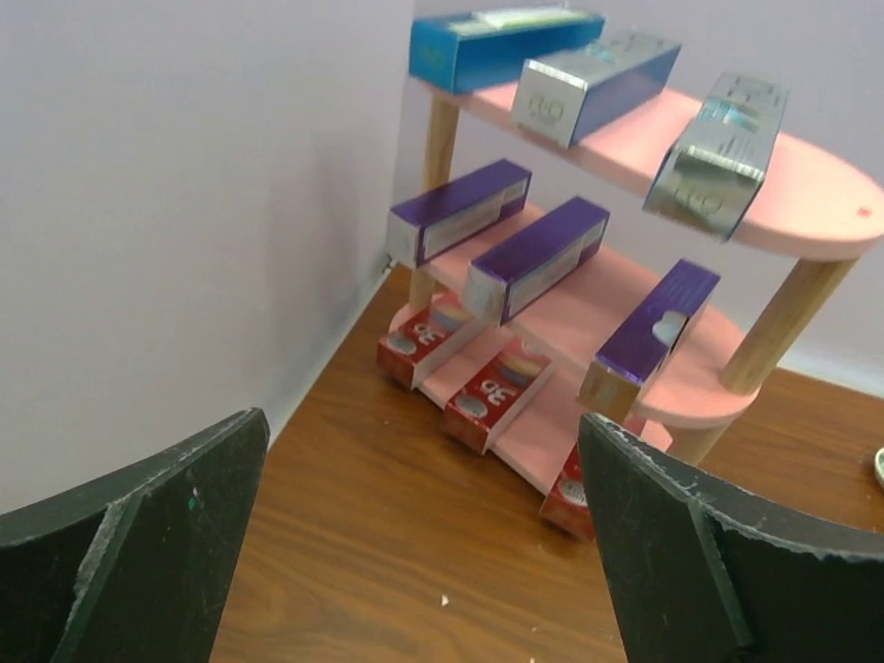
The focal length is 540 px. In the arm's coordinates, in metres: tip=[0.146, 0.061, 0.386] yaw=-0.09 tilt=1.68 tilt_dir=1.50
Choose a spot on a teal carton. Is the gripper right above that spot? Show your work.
Teal carton: at (464, 54)
Where the gripper would land: below the image
Offset right in the image ≈ 0.018 m
Offset up in the image ≈ 0.316 m
Image right, in the arm's axes = (cos(yaw), sin(yaw)) = (cos(-0.09), sin(-0.09)) = (0.996, -0.090)
Image up, in the arm's axes = (-sin(yaw), cos(yaw)) = (0.090, 0.996)
Move = offset right · image right + offset up · image up = 0.018 · (0.996, -0.090) + 0.316 · (0.090, 0.996) = (0.046, 0.313) m
New position = tip + move = (0.146, 0.061) + (0.046, 0.313) = (0.192, 0.374) m
Distance to move = √(0.046² + 0.313²) = 0.316 m
Lined up (within 0.02 m)? 0.316 ≥ 0.02, so no
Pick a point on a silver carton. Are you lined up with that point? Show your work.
Silver carton: at (710, 176)
Where the gripper would land: below the image
Offset right in the image ≈ 0.140 m
Offset up in the image ≈ 0.161 m
Image right, in the arm's axes = (cos(yaw), sin(yaw)) = (cos(-0.09), sin(-0.09)) = (0.996, -0.090)
Image up, in the arm's axes = (-sin(yaw), cos(yaw)) = (0.090, 0.996)
Move = offset right · image right + offset up · image up = 0.140 · (0.996, -0.090) + 0.161 · (0.090, 0.996) = (0.154, 0.148) m
New position = tip + move = (0.146, 0.061) + (0.154, 0.148) = (0.300, 0.209) m
Distance to move = √(0.154² + 0.148²) = 0.214 m
Lined up (within 0.02 m)? 0.214 ≥ 0.02, so no
